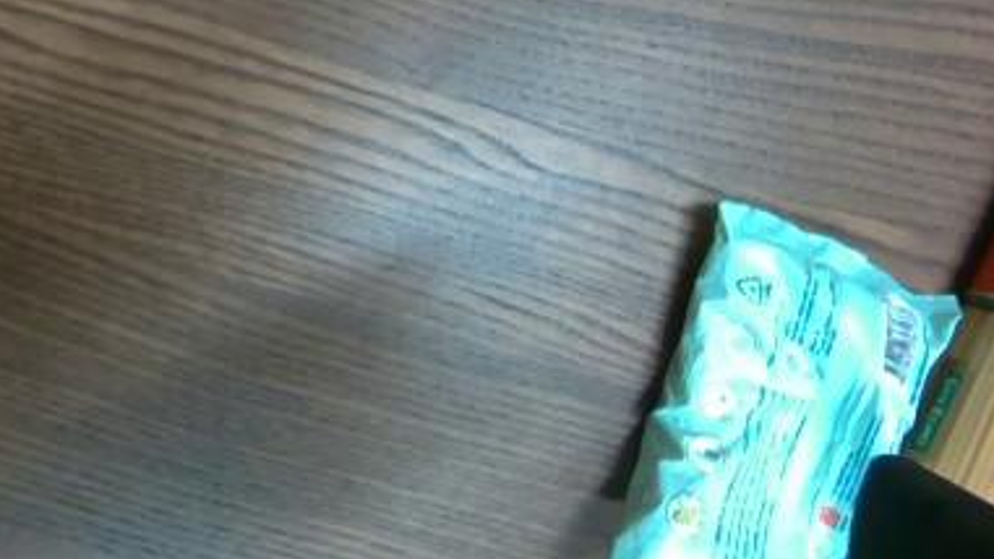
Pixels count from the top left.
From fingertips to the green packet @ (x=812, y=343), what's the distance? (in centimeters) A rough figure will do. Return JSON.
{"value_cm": 20}
